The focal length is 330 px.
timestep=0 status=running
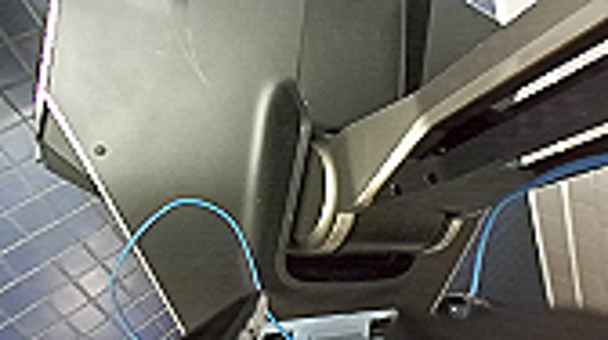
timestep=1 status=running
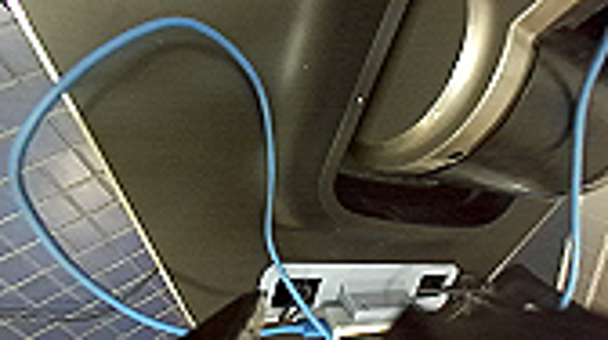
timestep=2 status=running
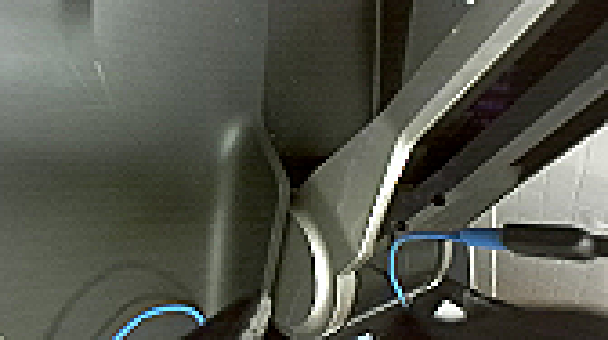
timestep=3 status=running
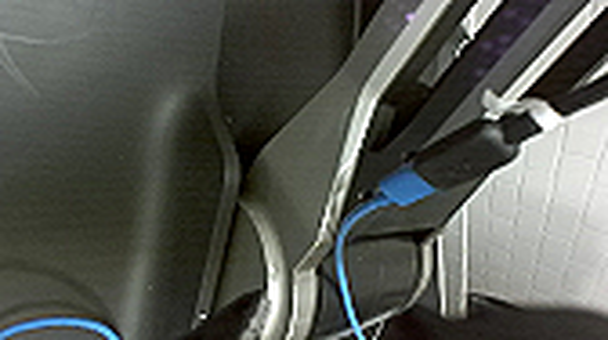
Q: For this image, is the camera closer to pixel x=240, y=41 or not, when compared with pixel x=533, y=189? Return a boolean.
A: True
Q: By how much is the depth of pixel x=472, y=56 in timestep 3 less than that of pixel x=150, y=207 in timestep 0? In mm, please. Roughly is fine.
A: 147 millimetres.
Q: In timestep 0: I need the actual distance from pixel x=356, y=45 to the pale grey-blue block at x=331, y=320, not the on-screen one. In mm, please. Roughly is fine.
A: 357 millimetres.
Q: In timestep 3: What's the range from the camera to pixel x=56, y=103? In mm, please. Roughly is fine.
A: 167 millimetres.
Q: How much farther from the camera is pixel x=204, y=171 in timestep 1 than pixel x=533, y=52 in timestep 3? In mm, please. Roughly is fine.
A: 47 millimetres.
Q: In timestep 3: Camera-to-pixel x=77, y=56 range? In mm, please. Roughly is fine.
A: 170 millimetres.
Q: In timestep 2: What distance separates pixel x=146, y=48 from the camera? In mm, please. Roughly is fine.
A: 208 millimetres.
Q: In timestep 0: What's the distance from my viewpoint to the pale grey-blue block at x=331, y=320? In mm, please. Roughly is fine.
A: 397 millimetres.
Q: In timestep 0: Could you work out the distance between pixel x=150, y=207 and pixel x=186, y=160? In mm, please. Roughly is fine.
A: 54 millimetres.
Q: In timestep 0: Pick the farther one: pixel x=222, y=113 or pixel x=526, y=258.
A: Pixel x=526, y=258.
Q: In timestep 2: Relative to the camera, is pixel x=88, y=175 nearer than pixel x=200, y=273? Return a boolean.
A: True
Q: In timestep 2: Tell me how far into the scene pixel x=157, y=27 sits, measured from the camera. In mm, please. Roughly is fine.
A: 210 millimetres.
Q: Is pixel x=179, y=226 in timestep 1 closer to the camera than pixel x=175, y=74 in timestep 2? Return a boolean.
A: True
